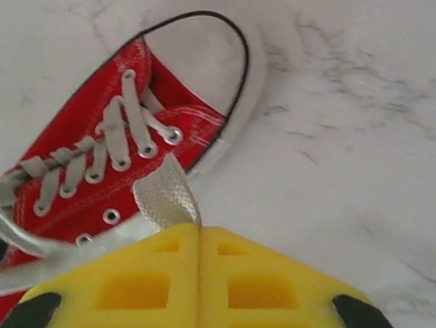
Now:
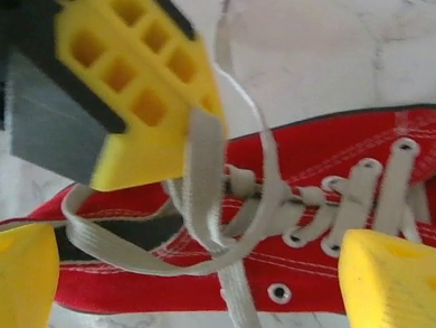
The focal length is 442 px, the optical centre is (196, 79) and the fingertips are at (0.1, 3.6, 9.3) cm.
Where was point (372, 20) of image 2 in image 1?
[80, 8]
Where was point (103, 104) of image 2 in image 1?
out of view
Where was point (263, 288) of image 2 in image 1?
[100, 220]
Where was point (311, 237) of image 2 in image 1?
[103, 168]
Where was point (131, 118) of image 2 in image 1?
out of view
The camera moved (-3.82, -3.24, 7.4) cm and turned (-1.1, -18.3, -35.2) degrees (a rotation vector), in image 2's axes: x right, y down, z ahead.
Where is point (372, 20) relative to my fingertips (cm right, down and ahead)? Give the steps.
In image 1: (80, 8)
Lens distortion: small
With the camera's turn undone = (80, 8) rotated by (1.1, 18.3, 35.2) degrees = (279, -11)
Shift in x = 279 - 372 = -93 px
Pixels from centre = 279 - 196 = 83 px
Depth = (focal length * move right - pixels from centre * move ahead) / shift = (442 * (-3.82) - 83 * 7.4) / (-93) = (-1688.44 - 614.2) / (-93) = -2302.64 / (-93) = 24.8 cm
Right of the camera = (x - centre x) * depth / focal length = (372 - 196) * 24.8 / 442 = 9.9 cm
Down from the camera = (y - centre y) * depth / focal length = (20 - 79) * 24.8 / 442 = -3.3 cm
From the fingertips = (right, down, depth) - fingertips = (9.9, -3.3, 24.8) - (0.1, 3.6, 9.3) = (9.8, -6.9, 15.5) cm
Is that point where the fingertips would close? no
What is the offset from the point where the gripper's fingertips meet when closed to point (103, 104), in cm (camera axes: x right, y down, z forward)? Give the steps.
In image 1: out of view, so can't triangulate
Depth by eye ~ 11.4 cm
Right of the camera = (x - centre x) * depth / focal length = (103 - 196) * 11.4 / 442 = -2.4 cm
Down from the camera = (y - centre y) * depth / focal length = (104 - 79) * 11.4 / 442 = 0.6 cm
From the fingertips = (right, down, depth) - fingertips = (-2.4, 0.6, 11.4) - (0.1, 3.6, 9.3) = (-2.5, -3.0, 2.1) cm
Is that point where the fingertips would close? no
